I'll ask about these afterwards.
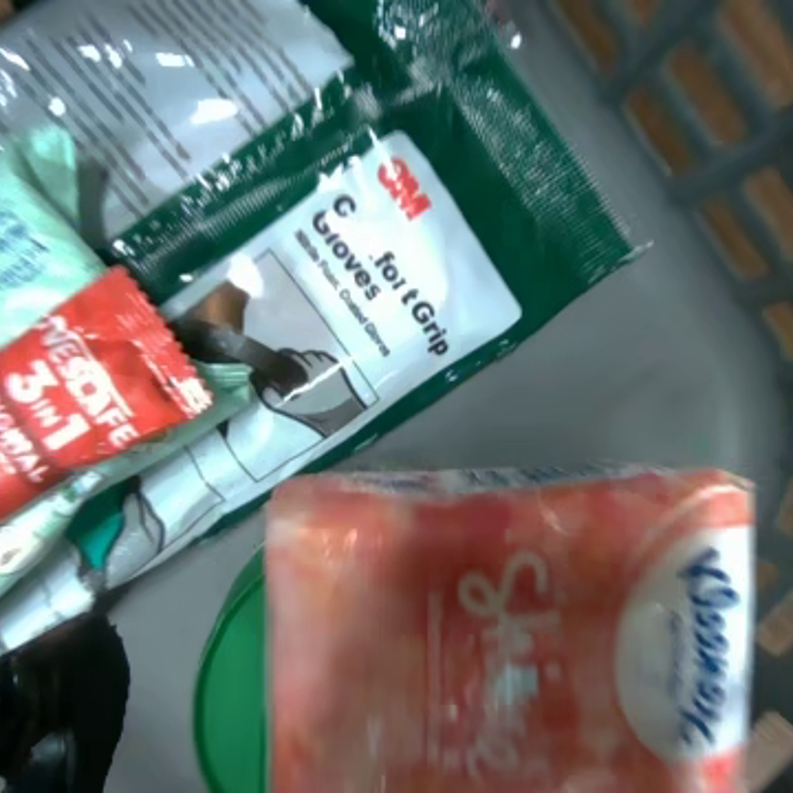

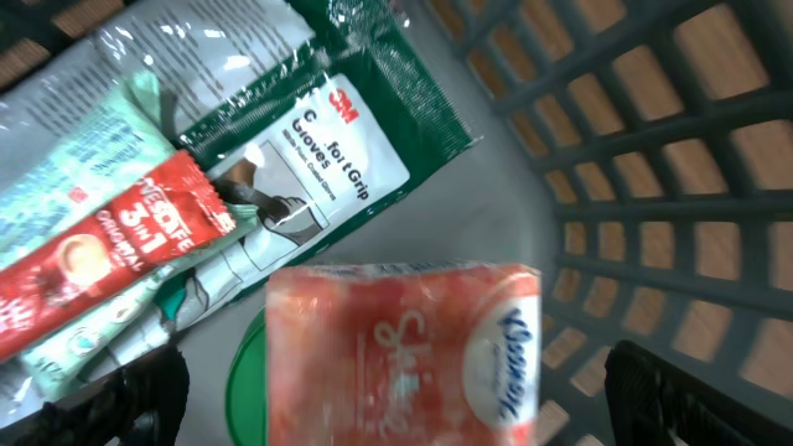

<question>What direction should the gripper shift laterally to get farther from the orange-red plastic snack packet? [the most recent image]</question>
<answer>right</answer>
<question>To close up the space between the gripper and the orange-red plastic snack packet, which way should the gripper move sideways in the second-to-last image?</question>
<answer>left</answer>
